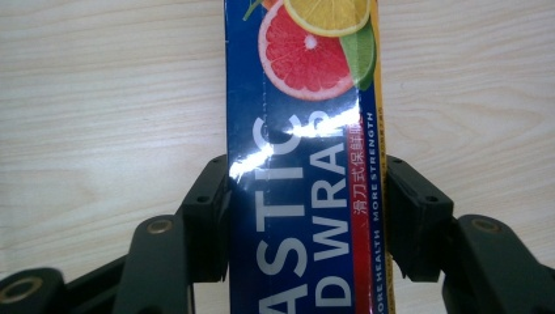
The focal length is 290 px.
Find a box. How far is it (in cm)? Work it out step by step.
Position in the image: (310, 262)
Edge pixels: (227, 157), (383, 155)
Size in the image = sqrt((383 - 227)^2 + (157 - 155)^2) = 156 px
Actual size: about 4.2 cm
Depth = focal length * actual size / size in the image = 290 * 4.2 / 156 = 7.8 cm
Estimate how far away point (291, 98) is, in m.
0.078
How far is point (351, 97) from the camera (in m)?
0.078
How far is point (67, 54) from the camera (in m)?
0.178
